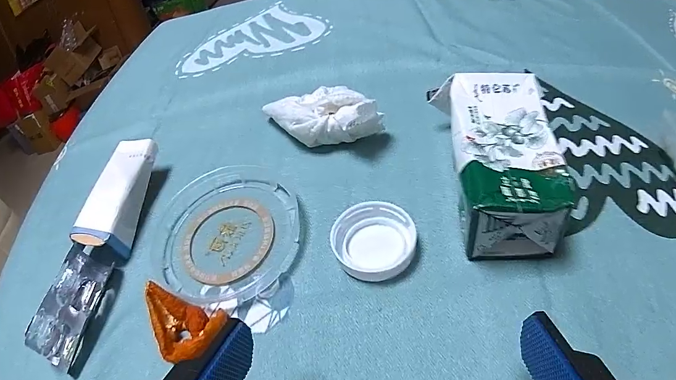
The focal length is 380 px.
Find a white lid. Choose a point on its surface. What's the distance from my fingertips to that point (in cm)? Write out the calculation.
Where the fingertips would meet: at (386, 314), depth ≈ 13.1 cm
White lid: at (374, 237), depth ≈ 18.4 cm
Ahead = object depth - fingertip depth = 18.4 - 13.1 = 5.3 cm
Right of the fingertips ≈ -0.6 cm
Down from the fingertips ≈ -2.4 cm
Straight-line distance = sqrt(ahead^2 + right^2 + down^2) = sqrt(5.3^2 + (-0.6)^2 + (-2.4)^2) = 5.8 cm
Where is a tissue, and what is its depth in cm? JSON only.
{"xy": [333, 115], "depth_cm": 21.7}
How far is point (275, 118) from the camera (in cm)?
23.4
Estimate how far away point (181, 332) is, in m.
0.155
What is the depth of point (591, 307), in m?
0.157
